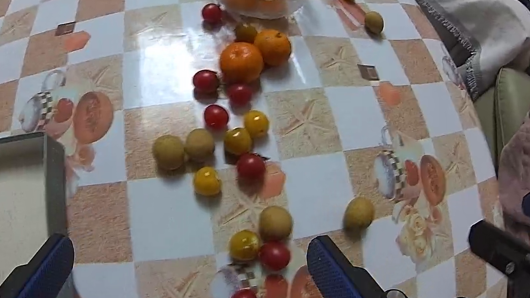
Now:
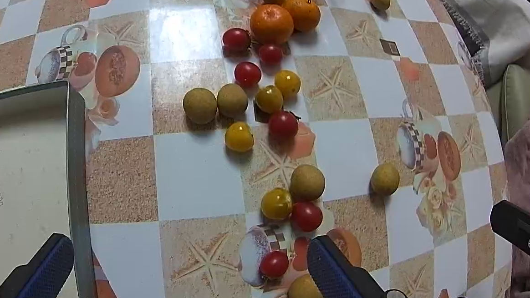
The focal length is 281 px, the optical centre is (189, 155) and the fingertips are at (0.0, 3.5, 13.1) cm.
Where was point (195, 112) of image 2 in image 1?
[164, 159]
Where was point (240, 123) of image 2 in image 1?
[207, 168]
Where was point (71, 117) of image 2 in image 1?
[49, 166]
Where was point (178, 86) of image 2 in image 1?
[149, 132]
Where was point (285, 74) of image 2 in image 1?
[253, 115]
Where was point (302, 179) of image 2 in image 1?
[268, 221]
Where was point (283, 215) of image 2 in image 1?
[252, 255]
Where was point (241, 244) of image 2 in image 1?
[212, 283]
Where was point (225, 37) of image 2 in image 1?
[195, 79]
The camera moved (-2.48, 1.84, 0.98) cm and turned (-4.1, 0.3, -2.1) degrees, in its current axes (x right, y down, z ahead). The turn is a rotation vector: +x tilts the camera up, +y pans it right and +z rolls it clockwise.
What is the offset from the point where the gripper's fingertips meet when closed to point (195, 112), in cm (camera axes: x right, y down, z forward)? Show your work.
Same point in image 1: (164, 159)
Lens distortion: small
With the camera's turn undone = (164, 159) rotated by (4.1, -0.3, 2.1) degrees = (163, 138)
Disparity in x = 163 - 195 = -32 px
Pixels from centre = 163 - 189 = -26 px
Depth = (focal length · move right - pixels from centre · move ahead) / disparity = (281 · (-2.48) - (-26) · 0.98) / (-32) = (-696.88 - (-25.48)) / (-32) = -671.4 / (-32) = 21.0 cm
Right of the camera = (x - centre x) · depth / focal length = (195 - 189) · 21.0 / 281 = 0.4 cm
Down from the camera = (y - centre y) · depth / focal length = (112 - 155) · 21.0 / 281 = -3.2 cm
Offset = (right, down, depth) - fingertips = (0.4, -3.2, 21.0) - (0.0, 3.5, 13.1) = (0.4, -6.7, 7.9) cm
Between the fingers? no
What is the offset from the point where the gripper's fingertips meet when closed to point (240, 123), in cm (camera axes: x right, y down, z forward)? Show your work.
Same point in image 1: (207, 168)
Lens distortion: small
With the camera's turn undone = (207, 168) rotated by (4.1, -0.3, 2.1) degrees = (205, 149)
Disparity in x = 205 - 240 = -35 px
Pixels from centre = 205 - 189 = 16 px
Depth = (focal length · move right - pixels from centre · move ahead) / disparity = (281 · (-2.48) - 16 · 0.98) / (-35) = (-696.88 - 15.68) / (-35) = -712.56 / (-35) = 20.4 cm
Right of the camera = (x - centre x) · depth / focal length = (240 - 189) · 20.4 / 281 = 3.7 cm
Down from the camera = (y - centre y) · depth / focal length = (123 - 155) · 20.4 / 281 = -2.3 cm
Offset = (right, down, depth) - fingertips = (3.7, -2.3, 20.4) - (0.0, 3.5, 13.1) = (3.7, -5.8, 7.3) cm
Between the fingers? no
